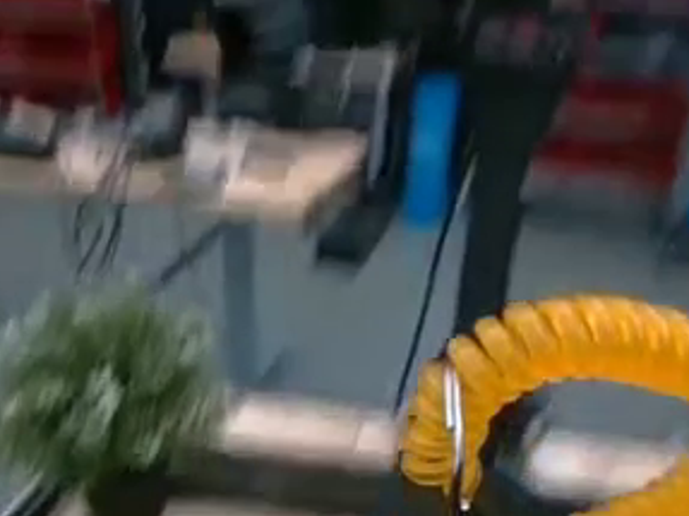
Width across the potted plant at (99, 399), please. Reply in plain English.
About 16.3 cm across.

